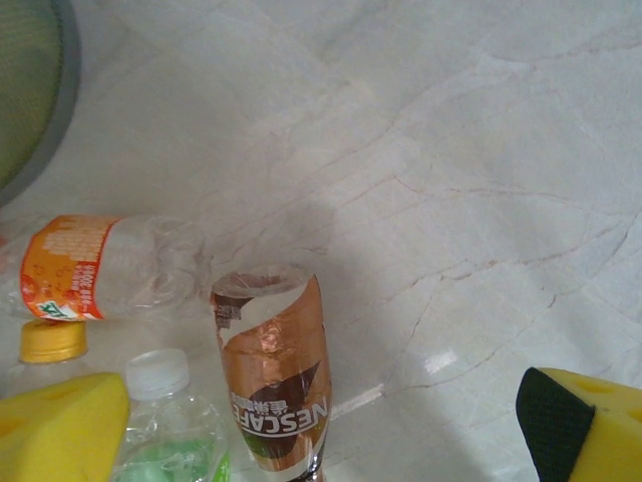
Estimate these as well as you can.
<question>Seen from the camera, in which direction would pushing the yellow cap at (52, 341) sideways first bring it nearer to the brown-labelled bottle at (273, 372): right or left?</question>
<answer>right</answer>
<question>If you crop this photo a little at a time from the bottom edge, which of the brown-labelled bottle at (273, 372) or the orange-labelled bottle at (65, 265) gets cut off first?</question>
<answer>the brown-labelled bottle</answer>
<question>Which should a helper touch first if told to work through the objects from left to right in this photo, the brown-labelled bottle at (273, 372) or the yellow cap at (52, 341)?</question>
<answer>the yellow cap</answer>
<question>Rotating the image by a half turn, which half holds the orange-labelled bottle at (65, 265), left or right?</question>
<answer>right</answer>
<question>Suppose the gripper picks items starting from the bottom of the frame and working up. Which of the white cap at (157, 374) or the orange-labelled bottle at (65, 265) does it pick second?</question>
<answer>the orange-labelled bottle</answer>
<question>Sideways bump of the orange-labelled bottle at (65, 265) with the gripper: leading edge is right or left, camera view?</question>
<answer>left</answer>
